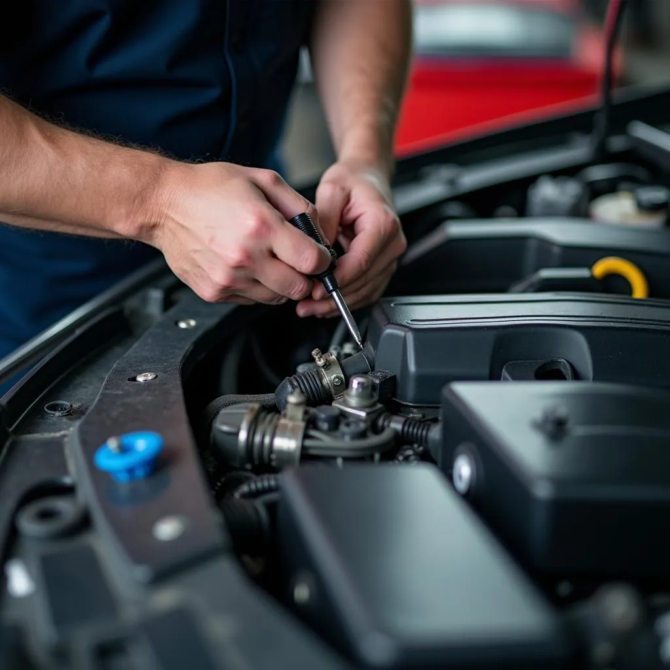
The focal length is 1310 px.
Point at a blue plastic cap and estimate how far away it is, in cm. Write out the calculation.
Pixel: (130, 455)
Endpoints: (95, 466), (163, 443)
Size in pixels = √((163 − 95)² + (466 − 443)²) = 72 px
Physical size ≈ 5.7 cm
Depth = focal length × physical size ÷ size in pixels = 1310 × 5.7 ÷ 72 = 103.7 cm
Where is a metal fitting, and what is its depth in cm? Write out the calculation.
Pixel: (258, 436)
Endpoints: (212, 434), (303, 438)
Size in pixels = √((303 − 212)² + (438 − 434)²) = 91 px
Physical size ≈ 7.9 cm
Depth = focal length × physical size ÷ size in pixels = 1310 × 7.9 ÷ 91 = 113.7 cm
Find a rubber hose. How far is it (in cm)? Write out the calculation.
Pixel: (233, 400)
Endpoints: (203, 415), (273, 394)
Size in pixels = √((273 − 203)² + (415 − 394)²) = 73 px
Physical size ≈ 7.0 cm
Depth = focal length × physical size ÷ size in pixels = 1310 × 7.0 ÷ 73 = 125.6 cm
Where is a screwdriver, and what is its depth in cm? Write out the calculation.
Pixel: (328, 275)
Endpoints: (302, 213), (361, 348)
Size in pixels = √((361 − 302)² + (348 − 213)²) = 147 px
Physical size ≈ 15.0 cm
Depth = focal length × physical size ÷ size in pixels = 1310 × 15.0 ÷ 147 = 133.7 cm
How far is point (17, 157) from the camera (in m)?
1.319
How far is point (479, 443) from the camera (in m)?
1.043
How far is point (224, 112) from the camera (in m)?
1.610
